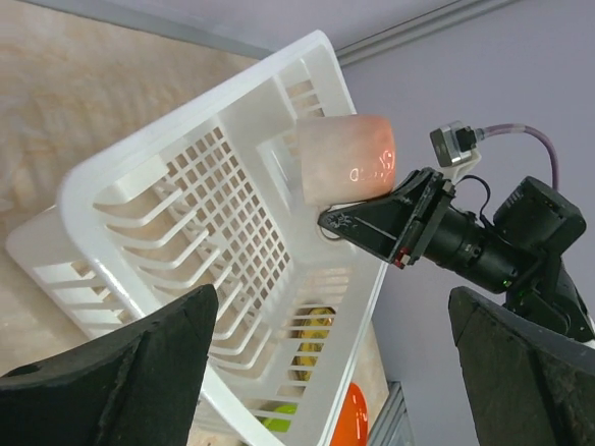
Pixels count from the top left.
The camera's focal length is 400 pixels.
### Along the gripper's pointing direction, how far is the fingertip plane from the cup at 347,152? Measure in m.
0.216

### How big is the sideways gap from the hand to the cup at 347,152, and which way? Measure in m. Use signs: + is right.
+0.012

